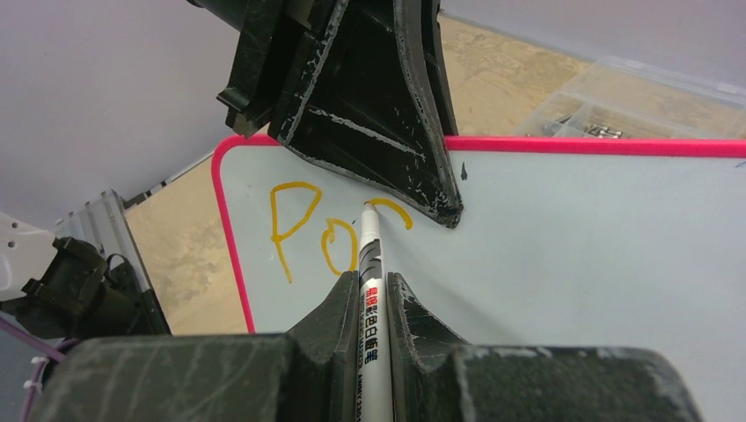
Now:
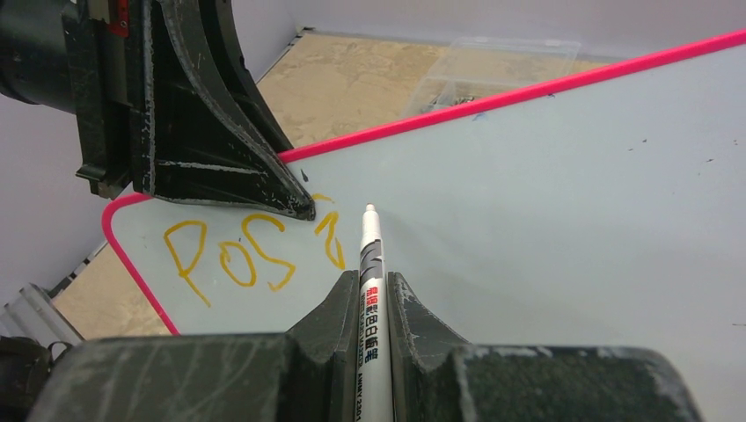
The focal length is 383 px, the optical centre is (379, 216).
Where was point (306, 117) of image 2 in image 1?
hidden
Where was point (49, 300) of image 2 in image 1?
[123, 210]
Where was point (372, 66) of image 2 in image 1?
[497, 64]
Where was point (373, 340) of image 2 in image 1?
moved
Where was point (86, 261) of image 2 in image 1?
[163, 183]
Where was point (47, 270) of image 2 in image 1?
[133, 181]
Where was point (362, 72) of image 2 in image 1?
[485, 68]
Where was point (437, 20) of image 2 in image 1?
[587, 31]
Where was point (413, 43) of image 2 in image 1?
[550, 51]
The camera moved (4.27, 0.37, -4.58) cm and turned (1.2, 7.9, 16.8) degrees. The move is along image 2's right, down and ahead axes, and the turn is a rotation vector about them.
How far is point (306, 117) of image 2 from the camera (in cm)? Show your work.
In image 1: hidden, so can't triangulate
Estimated depth ~ 67.7 cm
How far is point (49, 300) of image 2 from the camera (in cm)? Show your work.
In image 1: (123, 210)
Lens distortion: small
Without the rotation = (123, 210) rotated by (-1.2, -7.9, -16.8) degrees = (50, 309)
Disparity in y = 309 - 300 = 9 px, too small to triangulate
Estimated depth ~ 62.3 cm
